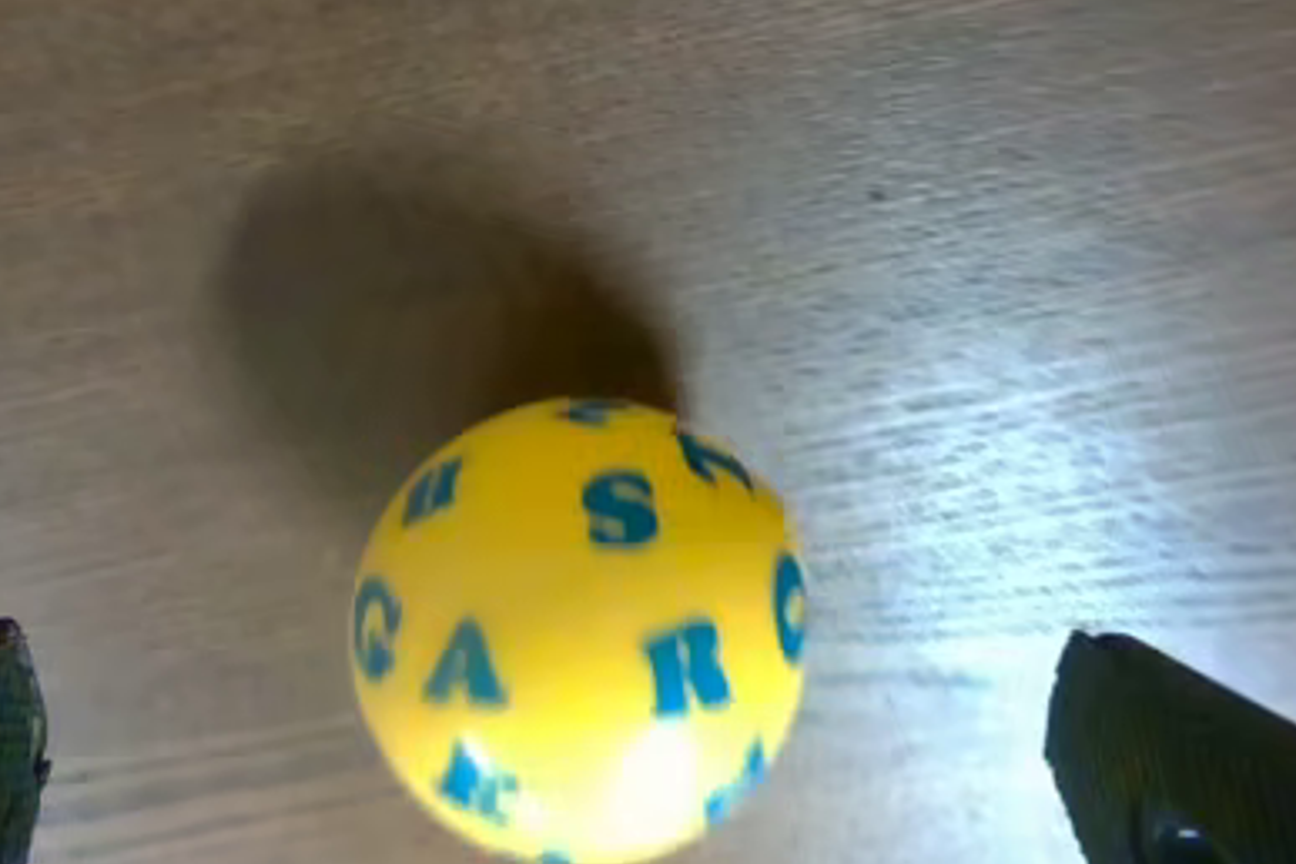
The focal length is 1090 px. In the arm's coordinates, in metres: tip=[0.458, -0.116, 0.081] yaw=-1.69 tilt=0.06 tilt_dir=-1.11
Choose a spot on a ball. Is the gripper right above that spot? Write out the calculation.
Ball: at (581, 594)
Going straight down, the gripper lands at: (533, 290)
Error right in the picture ≈ 0.004 m
Error up in the picture ≈ -0.018 m
Picture right, in the arm's axes = (cos(yaw), sin(yaw)) = (cos(-1.69), sin(-1.69)) = (-0.119, -0.993)
Picture up, in the arm's axes = (-sin(yaw), cos(yaw)) = (0.993, -0.119)
Move = error right × picture right + error up × picture up = 0.004 × (-0.119, -0.993) + (-0.018) × (0.993, -0.119) = (-0.018, -0.002) m
Goal = tip + move = (0.458, -0.116) + (-0.018, -0.002) = (0.440, -0.118) m
Distance to move = √((-0.018)² + (-0.002)²) = 0.018 m
Lined up (within 0.02 m)? 0.018 < 0.02, so yes
